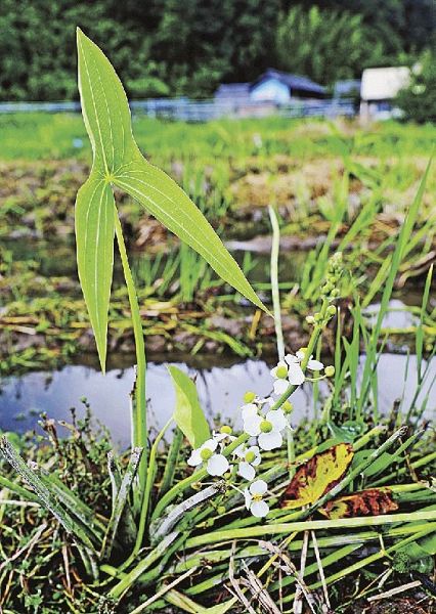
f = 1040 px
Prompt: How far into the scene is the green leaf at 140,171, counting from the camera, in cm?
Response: 80.1cm.

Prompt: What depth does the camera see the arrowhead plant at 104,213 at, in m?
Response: 0.781m.

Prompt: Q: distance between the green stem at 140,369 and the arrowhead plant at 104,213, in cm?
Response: 16.6cm.

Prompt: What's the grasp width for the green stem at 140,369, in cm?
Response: 0.7cm.

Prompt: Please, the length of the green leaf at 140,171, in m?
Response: 0.255m.

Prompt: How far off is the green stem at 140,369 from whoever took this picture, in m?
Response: 0.890m.

